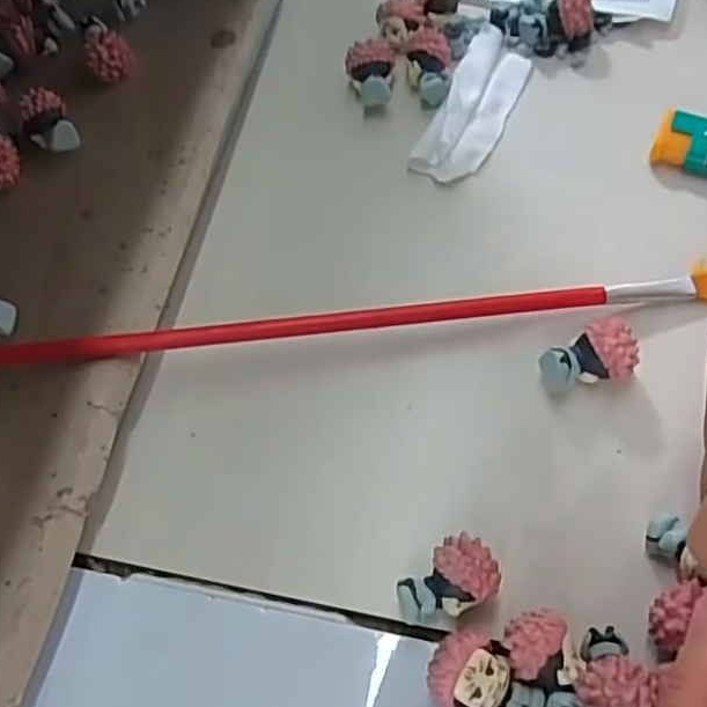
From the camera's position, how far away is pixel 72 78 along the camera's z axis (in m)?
0.31

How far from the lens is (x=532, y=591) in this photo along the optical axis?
21.4cm

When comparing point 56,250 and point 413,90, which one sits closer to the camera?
point 56,250

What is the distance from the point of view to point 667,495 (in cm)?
22.6

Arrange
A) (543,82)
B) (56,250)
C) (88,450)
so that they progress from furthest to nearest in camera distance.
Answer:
(543,82) > (56,250) > (88,450)

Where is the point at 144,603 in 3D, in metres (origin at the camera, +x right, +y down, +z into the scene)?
(-0.062, 0.074, 0.224)

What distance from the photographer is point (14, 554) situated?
218 millimetres

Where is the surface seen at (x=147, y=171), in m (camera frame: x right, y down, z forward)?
(-0.078, -0.069, 0.284)

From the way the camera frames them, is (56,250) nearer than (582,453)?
No

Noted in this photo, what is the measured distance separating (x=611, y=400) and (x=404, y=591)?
0.296 ft

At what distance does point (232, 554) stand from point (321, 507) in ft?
0.10

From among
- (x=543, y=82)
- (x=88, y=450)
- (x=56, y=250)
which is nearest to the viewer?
(x=88, y=450)

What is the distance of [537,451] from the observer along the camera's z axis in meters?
0.24

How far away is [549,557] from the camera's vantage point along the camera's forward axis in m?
0.22

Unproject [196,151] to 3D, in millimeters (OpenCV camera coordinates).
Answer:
(-60, -77, 285)

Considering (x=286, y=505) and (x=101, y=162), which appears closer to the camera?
(x=286, y=505)

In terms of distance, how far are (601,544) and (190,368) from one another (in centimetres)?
14.5

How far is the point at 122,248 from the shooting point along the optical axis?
0.878 feet

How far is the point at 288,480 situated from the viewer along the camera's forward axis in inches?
9.45

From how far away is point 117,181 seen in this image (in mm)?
284

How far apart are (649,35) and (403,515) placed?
0.23 metres

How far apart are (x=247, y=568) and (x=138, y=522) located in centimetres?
3.9

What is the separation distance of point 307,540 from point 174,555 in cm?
4.1
